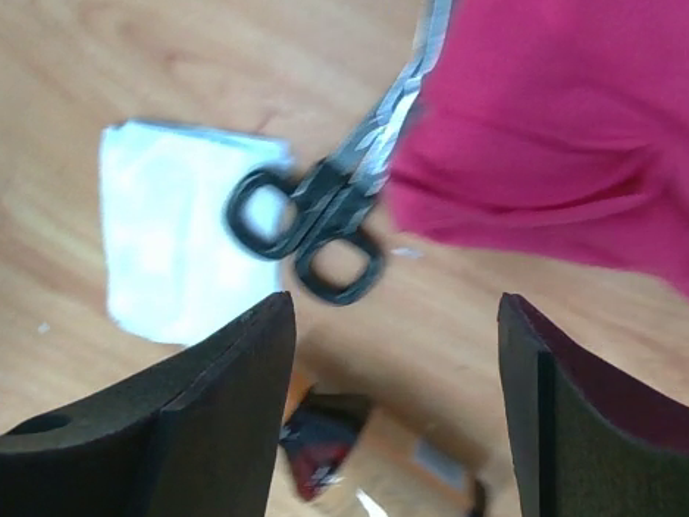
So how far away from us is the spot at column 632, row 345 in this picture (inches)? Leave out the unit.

8.9

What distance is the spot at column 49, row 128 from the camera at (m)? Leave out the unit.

0.260

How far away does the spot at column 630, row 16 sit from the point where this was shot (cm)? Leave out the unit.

16.6

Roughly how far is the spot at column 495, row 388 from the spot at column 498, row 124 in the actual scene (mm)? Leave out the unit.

116

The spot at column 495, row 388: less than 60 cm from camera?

yes

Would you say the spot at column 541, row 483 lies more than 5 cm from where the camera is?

yes

